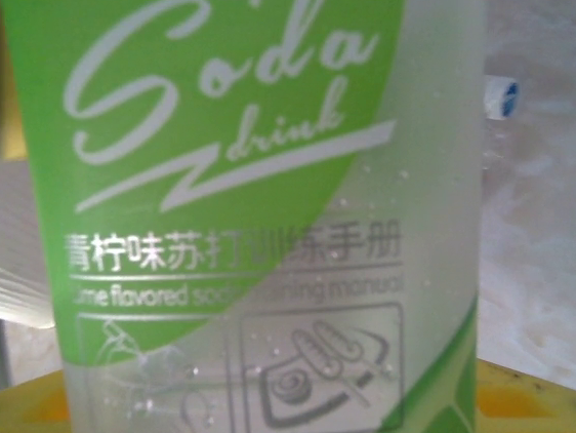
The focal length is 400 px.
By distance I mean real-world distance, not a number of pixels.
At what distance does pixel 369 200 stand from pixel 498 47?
384mm

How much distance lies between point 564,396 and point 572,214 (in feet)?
0.782

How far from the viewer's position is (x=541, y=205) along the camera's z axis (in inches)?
10.72

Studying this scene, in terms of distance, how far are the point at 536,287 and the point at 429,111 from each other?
242mm

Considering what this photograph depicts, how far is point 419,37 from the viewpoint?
54 mm

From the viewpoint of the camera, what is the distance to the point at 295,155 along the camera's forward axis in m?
0.053

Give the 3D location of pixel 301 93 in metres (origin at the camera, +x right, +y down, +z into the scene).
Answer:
(0.002, -0.016, 0.052)

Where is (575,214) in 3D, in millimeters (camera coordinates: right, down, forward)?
(185, -1, 259)

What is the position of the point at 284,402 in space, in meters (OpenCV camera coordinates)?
(-0.001, 0.026, 0.057)

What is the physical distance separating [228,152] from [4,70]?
0.088m

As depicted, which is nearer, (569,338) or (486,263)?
(569,338)

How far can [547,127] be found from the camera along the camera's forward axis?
11.71 inches

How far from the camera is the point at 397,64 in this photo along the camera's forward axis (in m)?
0.054

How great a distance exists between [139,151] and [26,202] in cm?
41.6

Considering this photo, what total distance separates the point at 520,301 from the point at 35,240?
1.407 ft

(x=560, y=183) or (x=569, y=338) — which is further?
(x=560, y=183)

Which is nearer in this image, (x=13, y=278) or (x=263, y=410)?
(x=263, y=410)

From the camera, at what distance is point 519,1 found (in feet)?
1.233

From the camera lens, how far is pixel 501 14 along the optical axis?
0.379 meters

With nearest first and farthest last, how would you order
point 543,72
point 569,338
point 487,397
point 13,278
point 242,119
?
point 242,119 < point 487,397 < point 569,338 < point 543,72 < point 13,278

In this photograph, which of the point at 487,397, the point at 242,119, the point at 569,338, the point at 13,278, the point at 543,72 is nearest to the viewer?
the point at 242,119

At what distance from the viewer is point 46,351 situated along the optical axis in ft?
1.552

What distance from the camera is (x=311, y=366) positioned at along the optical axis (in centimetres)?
5.7
